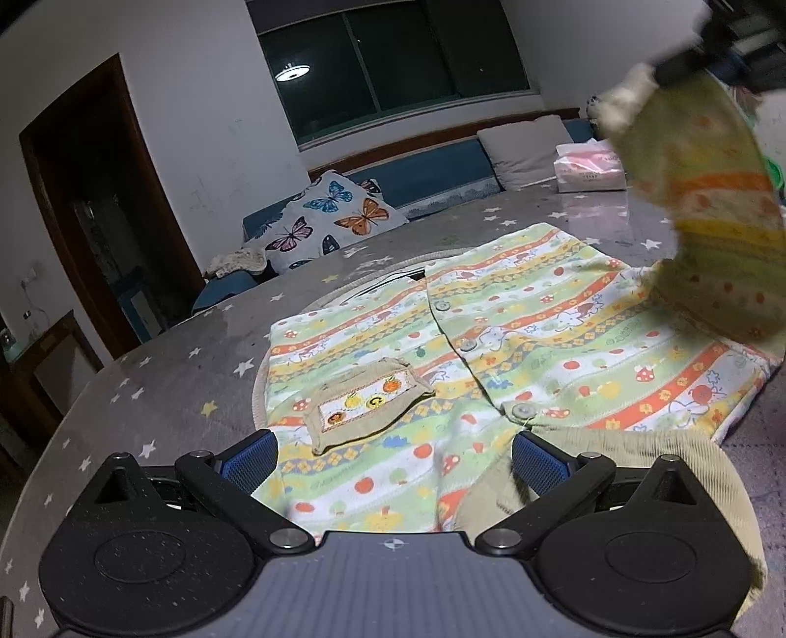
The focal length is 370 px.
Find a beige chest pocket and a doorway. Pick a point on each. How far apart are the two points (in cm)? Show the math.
Beige chest pocket: pixel (364, 399), depth ≈ 24.3 cm
Doorway: pixel (121, 247), depth ≈ 286.9 cm
Gap across the image ≈ 297.4 cm
Depth gap = 286.9 − 24.3 = 262.6 cm
Distance = √(gap across the image² + depth gap²) = √(297.4² + 262.6²) = 396.7 cm
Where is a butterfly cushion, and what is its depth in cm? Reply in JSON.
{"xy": [334, 213], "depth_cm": 150.8}
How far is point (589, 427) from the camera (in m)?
0.152
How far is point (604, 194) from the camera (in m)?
0.475
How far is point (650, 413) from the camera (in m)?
0.146
